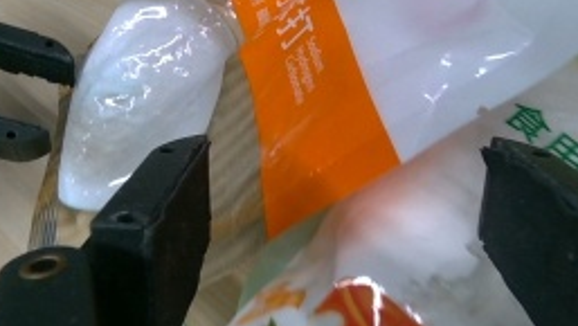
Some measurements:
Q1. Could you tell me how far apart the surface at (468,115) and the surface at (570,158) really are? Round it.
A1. That's roughly 3 cm.

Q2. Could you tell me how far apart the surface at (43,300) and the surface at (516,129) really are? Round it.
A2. That's roughly 11 cm.

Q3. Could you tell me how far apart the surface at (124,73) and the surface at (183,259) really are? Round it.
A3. That's roughly 12 cm.

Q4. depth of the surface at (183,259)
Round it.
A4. Approximately 8 cm.

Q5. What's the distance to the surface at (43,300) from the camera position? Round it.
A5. Its depth is about 6 cm.

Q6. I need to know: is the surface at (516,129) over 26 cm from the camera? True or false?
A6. false

